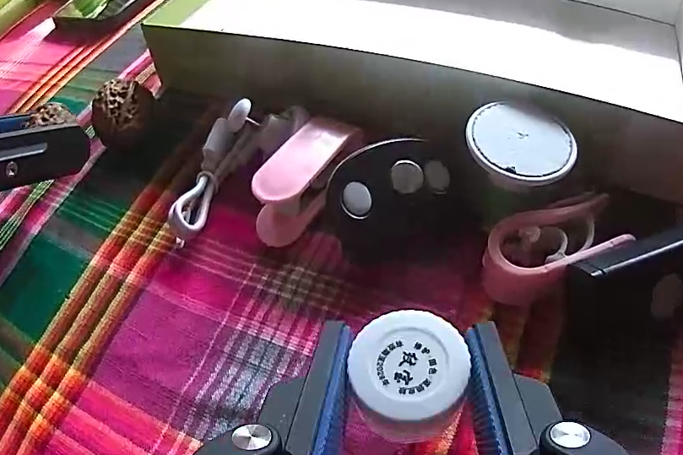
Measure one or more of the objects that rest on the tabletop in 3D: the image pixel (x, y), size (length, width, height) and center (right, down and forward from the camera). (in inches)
- black oval device: [387, 197]; [1.6, 1.1, 1.0]; [0.6, -0.3, 6.3] in

